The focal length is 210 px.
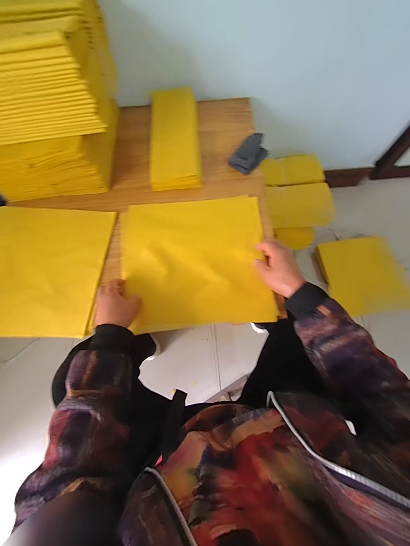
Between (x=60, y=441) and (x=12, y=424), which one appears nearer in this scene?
(x=60, y=441)

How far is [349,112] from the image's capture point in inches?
36.61

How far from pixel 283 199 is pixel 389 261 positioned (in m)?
0.504

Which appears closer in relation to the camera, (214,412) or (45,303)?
(214,412)

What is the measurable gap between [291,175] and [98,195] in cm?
67.4

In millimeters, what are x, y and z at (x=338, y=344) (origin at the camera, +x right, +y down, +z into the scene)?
(200, 107, 319)

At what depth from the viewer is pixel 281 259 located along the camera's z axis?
0.387m

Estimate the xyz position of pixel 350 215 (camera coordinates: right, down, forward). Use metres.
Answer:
(0.775, -0.305, 1.133)

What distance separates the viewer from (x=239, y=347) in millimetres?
835

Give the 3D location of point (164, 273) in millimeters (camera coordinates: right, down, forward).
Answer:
(-87, 0, 450)

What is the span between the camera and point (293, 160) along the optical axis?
2.579 feet

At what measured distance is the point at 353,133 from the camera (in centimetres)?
94.6

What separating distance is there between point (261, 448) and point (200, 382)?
1.981 ft

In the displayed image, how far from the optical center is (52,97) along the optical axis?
401 millimetres

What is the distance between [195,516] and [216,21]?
178.5 cm

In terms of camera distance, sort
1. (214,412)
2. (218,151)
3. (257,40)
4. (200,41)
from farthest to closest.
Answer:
(200,41)
(257,40)
(218,151)
(214,412)

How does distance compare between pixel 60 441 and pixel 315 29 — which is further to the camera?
pixel 315 29

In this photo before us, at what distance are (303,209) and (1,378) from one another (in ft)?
4.287

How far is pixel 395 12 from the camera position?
0.680 metres

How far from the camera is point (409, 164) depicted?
0.967m

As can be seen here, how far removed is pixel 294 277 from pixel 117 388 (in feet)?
1.085

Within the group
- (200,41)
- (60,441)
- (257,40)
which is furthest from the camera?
(200,41)

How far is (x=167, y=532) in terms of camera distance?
174 millimetres
